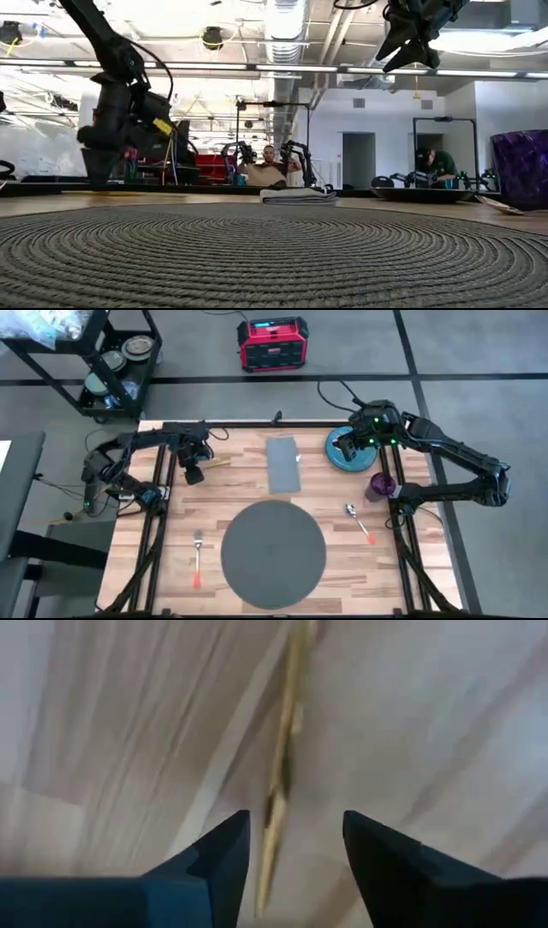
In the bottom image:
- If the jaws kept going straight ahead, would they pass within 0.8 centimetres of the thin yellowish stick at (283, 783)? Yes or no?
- no
